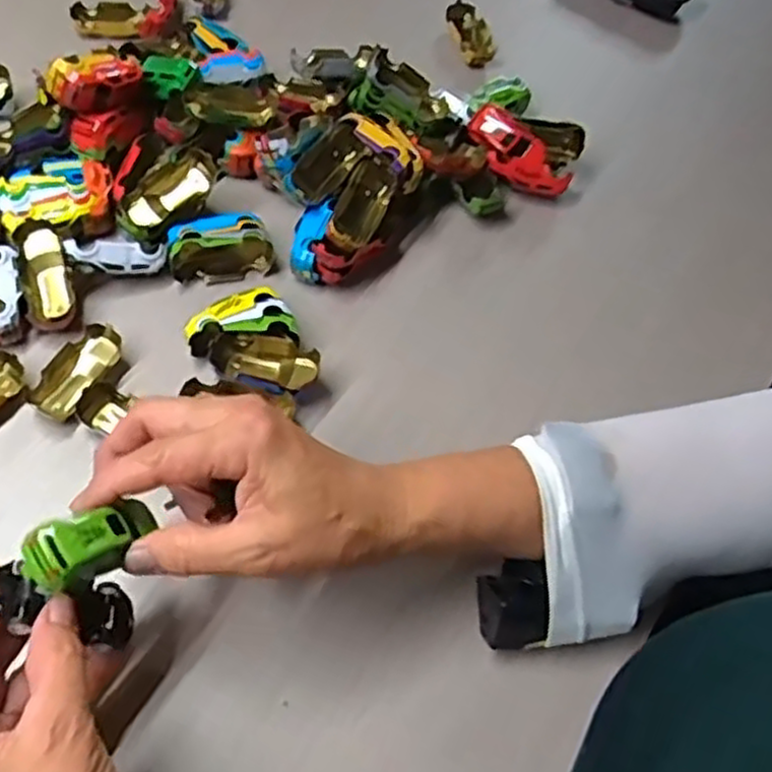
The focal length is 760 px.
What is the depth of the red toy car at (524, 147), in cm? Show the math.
Opposite edges: (473, 115), (561, 195)
Physical span ≈ 8.5 cm
Span in the image = √((561 − 473)² + (195 − 115)²) = 119 px
Distance = focal length × physical span ÷ span in the image = 760 × 8.5 ÷ 119 = 54.3 cm
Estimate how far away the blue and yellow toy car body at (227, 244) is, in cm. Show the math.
Opposite edges: (166, 264), (273, 245)
Physical span ≈ 7.0 cm
Span in the image = √((273 − 166)² + (264 − 245)²) = 109 px
Distance = focal length × physical span ÷ span in the image = 760 × 7.0 ÷ 109 = 48.8 cm
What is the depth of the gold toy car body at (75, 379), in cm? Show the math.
Opposite edges: (36, 409), (120, 337)
Physical span ≈ 6.5 cm
Span in the image = √((120 − 36)² + (409 − 337)²) = 111 px
Distance = focal length × physical span ÷ span in the image = 760 × 6.5 ÷ 111 = 44.5 cm
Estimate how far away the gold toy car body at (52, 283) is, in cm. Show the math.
Opposite edges: (39, 222), (57, 331)
Physical span ≈ 6.8 cm
Span in the image = √((57 − 39)² + (331 − 222)²) = 110 px
Distance = focal length × physical span ÷ span in the image = 760 × 6.8 ÷ 110 = 47.0 cm
